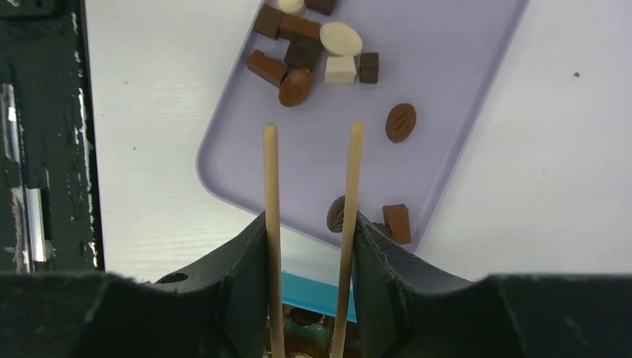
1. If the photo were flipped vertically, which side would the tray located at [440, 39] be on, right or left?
right
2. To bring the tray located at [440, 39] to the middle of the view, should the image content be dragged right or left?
left
